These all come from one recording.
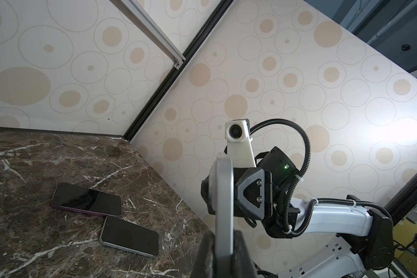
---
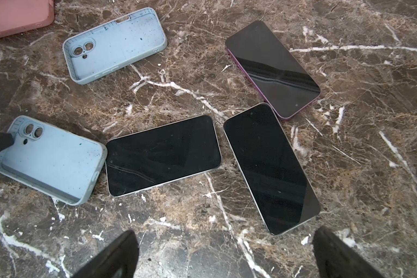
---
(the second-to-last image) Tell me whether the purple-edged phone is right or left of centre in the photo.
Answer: Left.
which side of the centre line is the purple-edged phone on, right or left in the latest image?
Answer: Right.
